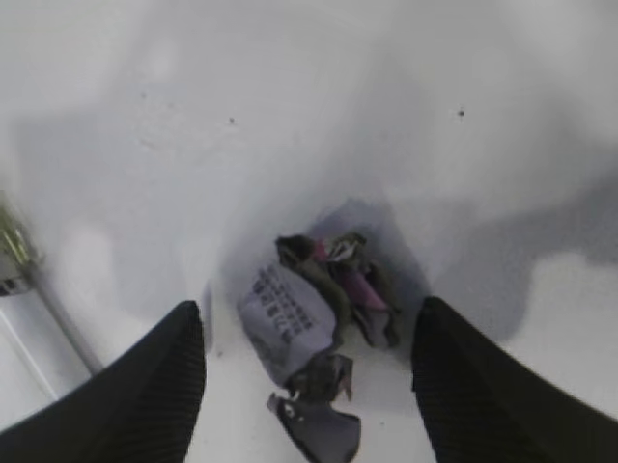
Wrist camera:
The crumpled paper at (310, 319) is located 2.3 cm from the end effector's fingertips.
